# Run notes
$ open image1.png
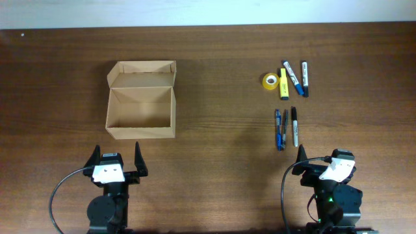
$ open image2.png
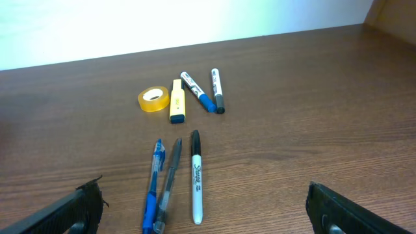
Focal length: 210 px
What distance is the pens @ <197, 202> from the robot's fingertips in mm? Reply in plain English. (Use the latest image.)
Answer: The gap from the gripper tips to the pens @ <197, 202> is around 155 mm.
